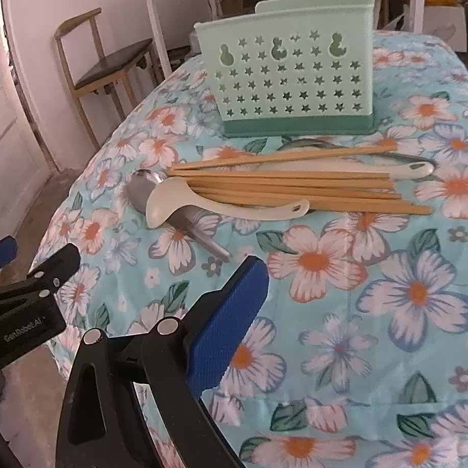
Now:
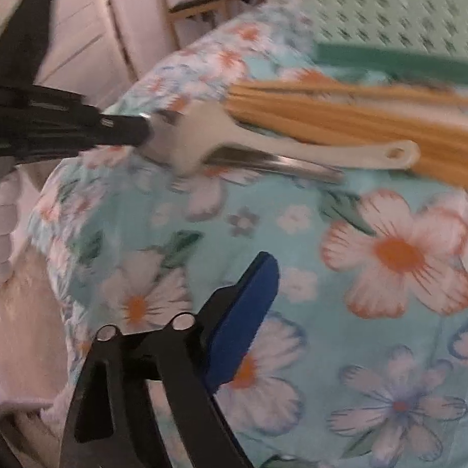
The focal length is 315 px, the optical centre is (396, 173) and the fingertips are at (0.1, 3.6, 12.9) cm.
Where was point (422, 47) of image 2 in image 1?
[302, 112]
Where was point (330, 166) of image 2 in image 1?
[258, 219]
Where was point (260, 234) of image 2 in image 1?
[224, 271]
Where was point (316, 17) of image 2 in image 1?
[219, 99]
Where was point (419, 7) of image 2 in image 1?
[295, 83]
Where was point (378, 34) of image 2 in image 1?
[269, 108]
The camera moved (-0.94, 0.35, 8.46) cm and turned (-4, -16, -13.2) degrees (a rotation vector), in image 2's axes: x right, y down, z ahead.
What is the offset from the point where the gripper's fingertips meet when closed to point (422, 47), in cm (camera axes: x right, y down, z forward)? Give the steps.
Match in image 1: (302, 112)
Lens distortion: too large to triangulate
Depth by eye ≈ 23.0 cm
Right of the camera ≈ 2.0 cm
Down from the camera ≈ -9.8 cm
Offset = (right, down, depth) - fingertips = (2.0, -9.8, 23.0) - (0.1, 3.6, 12.9) = (1.9, -13.4, 10.1) cm
Would closing now pinch that exact spot? no
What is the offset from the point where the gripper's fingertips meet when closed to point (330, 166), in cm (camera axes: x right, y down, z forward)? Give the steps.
Match in image 1: (258, 219)
Lens distortion: too large to triangulate
Depth by eye ≈ 16.3 cm
Right of the camera = (x - centre x) × depth / focal length = (330 - 396) × 16.3 / 315 = -3.4 cm
Down from the camera = (y - centre y) × depth / focal length = (166 - 173) × 16.3 / 315 = -0.4 cm
Offset = (right, down, depth) - fingertips = (-3.4, -0.4, 16.3) - (0.1, 3.6, 12.9) = (-3.5, -4.0, 3.4) cm
Would closing now pinch that exact spot? no
